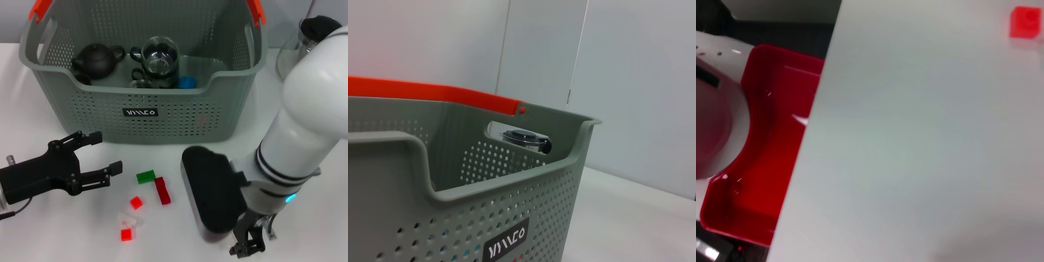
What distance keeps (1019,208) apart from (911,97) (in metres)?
0.091

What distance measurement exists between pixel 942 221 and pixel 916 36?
114 millimetres

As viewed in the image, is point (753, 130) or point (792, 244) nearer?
point (792, 244)

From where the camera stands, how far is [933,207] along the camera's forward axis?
19.6 cm

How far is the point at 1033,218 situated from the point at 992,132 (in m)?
0.055

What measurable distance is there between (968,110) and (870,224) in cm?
9.0

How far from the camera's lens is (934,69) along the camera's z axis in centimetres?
20.5

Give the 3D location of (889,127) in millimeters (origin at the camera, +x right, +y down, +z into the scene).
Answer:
(10, -3, 202)

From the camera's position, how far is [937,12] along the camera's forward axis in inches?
8.21

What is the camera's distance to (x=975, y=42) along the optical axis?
8.11 inches

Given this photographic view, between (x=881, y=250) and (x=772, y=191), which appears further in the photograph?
(x=772, y=191)

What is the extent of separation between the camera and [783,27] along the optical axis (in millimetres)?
930

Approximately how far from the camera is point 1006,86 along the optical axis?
0.665ft

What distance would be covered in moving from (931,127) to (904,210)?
0.053 m

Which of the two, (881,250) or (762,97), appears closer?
(881,250)

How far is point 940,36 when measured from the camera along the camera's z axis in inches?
8.15

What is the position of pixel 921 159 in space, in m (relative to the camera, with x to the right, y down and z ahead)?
(0.029, 0.016, 0.200)

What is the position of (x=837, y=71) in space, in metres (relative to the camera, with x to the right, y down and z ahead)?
(-0.022, -0.039, 0.207)

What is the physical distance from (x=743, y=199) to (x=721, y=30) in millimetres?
503

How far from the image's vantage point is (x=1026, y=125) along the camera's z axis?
7.87 inches

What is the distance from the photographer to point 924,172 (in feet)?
0.652
